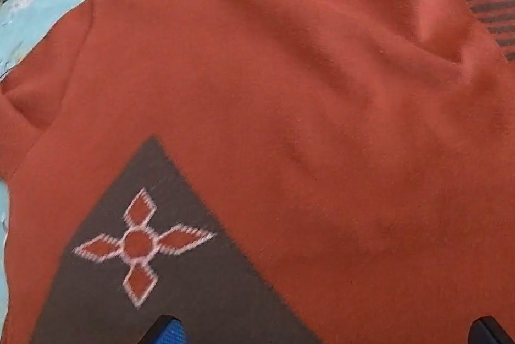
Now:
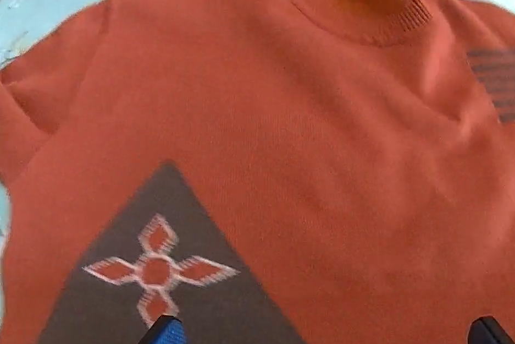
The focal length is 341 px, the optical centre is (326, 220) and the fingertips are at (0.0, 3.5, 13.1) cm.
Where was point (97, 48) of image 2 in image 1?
[84, 44]
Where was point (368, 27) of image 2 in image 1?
out of view
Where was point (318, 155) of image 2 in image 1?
[303, 112]
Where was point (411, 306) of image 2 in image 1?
[411, 263]
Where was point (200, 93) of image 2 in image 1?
[182, 68]
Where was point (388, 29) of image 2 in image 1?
out of view
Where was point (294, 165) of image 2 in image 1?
[277, 125]
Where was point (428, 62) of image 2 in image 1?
[422, 7]
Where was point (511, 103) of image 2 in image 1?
out of view
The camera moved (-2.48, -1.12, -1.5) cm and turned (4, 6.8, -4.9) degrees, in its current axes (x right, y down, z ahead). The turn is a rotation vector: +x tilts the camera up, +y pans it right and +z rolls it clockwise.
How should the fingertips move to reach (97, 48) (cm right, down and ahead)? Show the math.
Same point in image 1: (84, 44)
Lens distortion: too large to triangulate
Depth by eye: about 19.7 cm
Right of the camera: about -18.0 cm
Down from the camera: about -13.5 cm
Offset = (right, down, depth) - fingertips = (-18.0, -13.5, 19.7) - (0.0, 3.5, 13.1) = (-18.0, -17.0, 6.6) cm
Is that point where the fingertips would close? no
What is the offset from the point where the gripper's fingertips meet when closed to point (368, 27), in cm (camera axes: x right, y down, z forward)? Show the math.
Same point in image 1: out of view, so can't triangulate
Depth by eye: about 24.9 cm
Right of the camera: about 3.4 cm
Down from the camera: about -16.0 cm
Offset = (right, down, depth) - fingertips = (3.4, -16.0, 24.9) - (0.0, 3.5, 13.1) = (3.4, -19.5, 11.8) cm
Is that point where the fingertips would close? no
